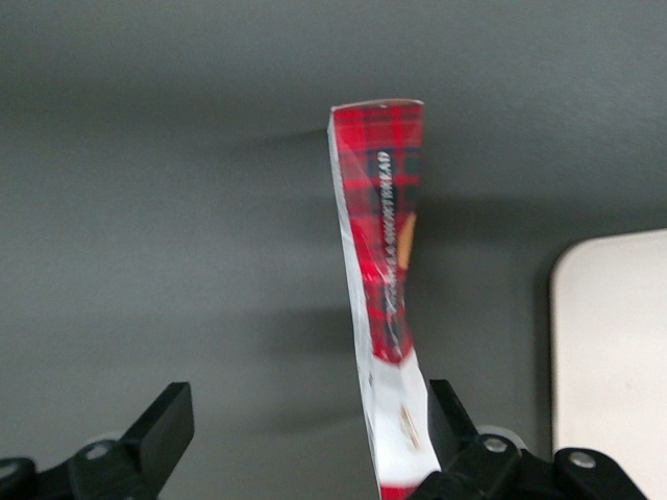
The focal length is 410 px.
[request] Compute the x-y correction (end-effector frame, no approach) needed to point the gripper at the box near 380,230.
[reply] 3.2 centimetres to the right and 6.0 centimetres up, then it's aligned.
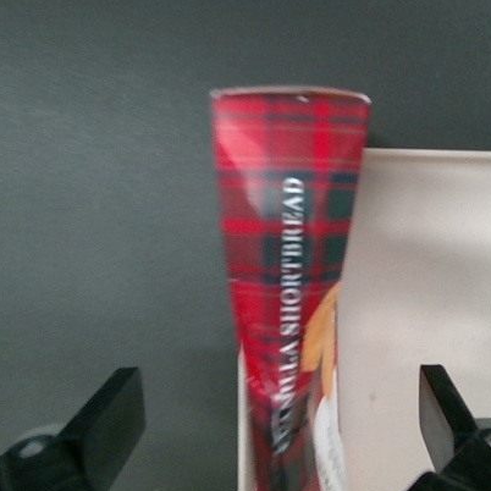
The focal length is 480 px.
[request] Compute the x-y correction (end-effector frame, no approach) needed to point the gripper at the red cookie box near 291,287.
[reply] 0.6 centimetres to the right and 4.1 centimetres up, then it's aligned.
